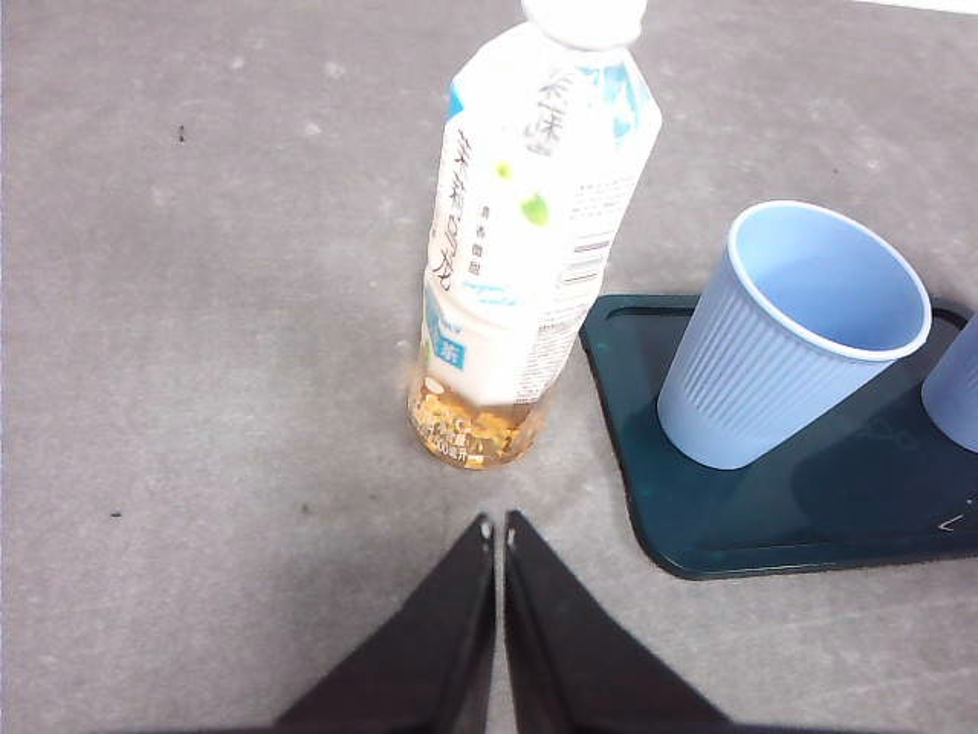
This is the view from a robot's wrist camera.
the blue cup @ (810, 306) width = 7.6 cm
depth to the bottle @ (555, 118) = 18.8 cm
